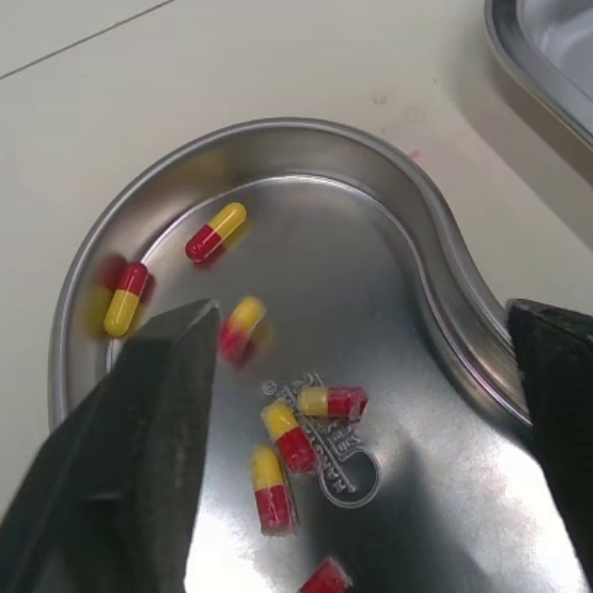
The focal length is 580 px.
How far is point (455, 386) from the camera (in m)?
0.156
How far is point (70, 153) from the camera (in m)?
0.205
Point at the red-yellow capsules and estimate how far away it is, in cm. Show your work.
Location: (214, 233)
Endpoints: (190, 258), (243, 206)
Size in pixels = √((243 − 190)² + (258 − 206)²) = 74 px
Actual size ≈ 2.3 cm
Depth = focal length × actual size ÷ size in pixels = 580 × 2.3 ÷ 74 = 18.0 cm
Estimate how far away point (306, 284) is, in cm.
17.2
